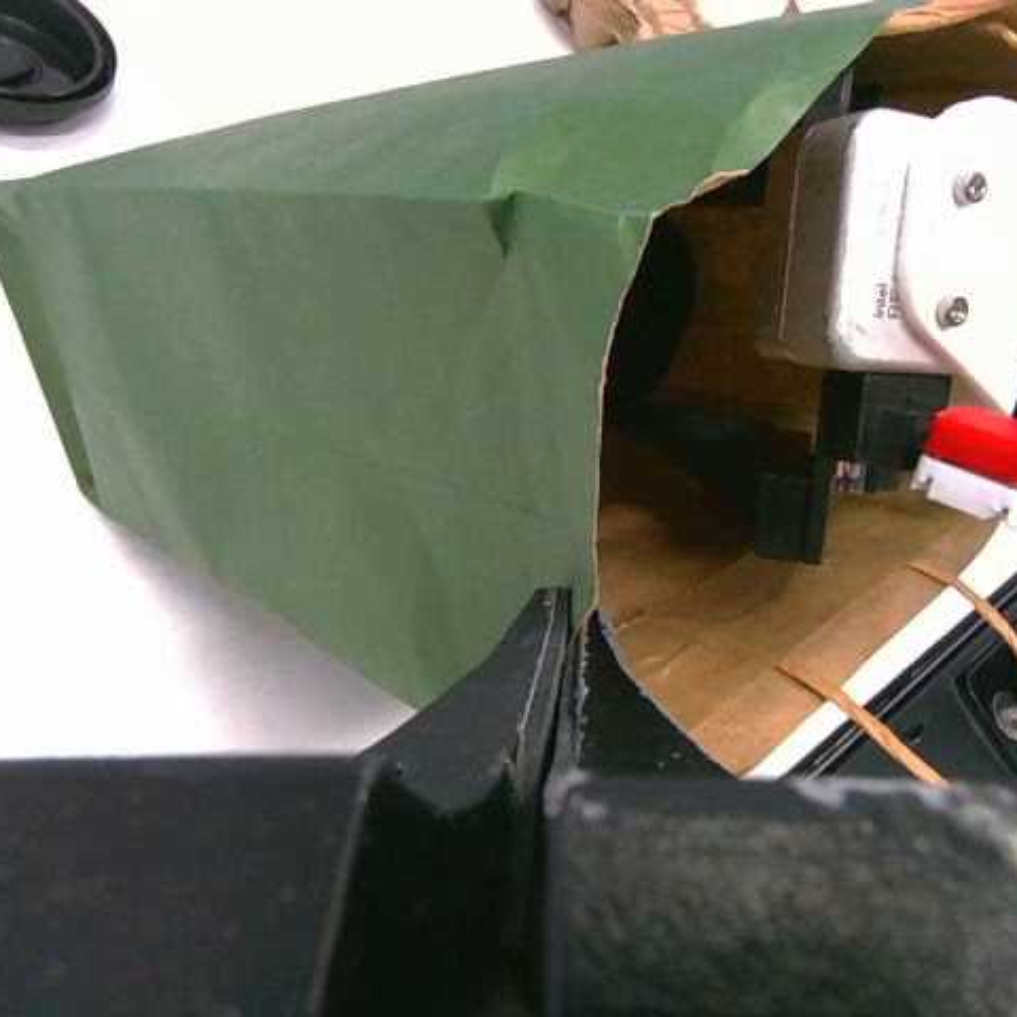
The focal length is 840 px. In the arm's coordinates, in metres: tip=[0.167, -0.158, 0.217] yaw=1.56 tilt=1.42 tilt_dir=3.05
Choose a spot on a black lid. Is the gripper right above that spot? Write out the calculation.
Black lid: pixel (5, 62)
Where the gripper would land: (312, 799)
Error right in the picture ~ -0.189 m
Error up in the picture ~ 0.289 m
Picture right, in the arm's axes = (cos(yaw), sin(yaw)) = (cos(1.56), sin(1.56)) = (0.011, 1.000)
Picture up, in the arm's axes = (-sin(yaw), cos(yaw)) = (-1.000, 0.011)
Move = error right * picture right + error up * picture up = -0.189 * (0.011, 1.000) + 0.289 * (-1.000, 0.011) = (-0.291, -0.186) m
Goal = tip + move = (0.167, -0.158) + (-0.291, -0.186) = (-0.124, -0.344) m
Length of the move = sqrt((-0.291)**2 + (-0.186)**2) = 0.345 m
Lined up (within 0.02 m)? 0.345 >= 0.02, so no
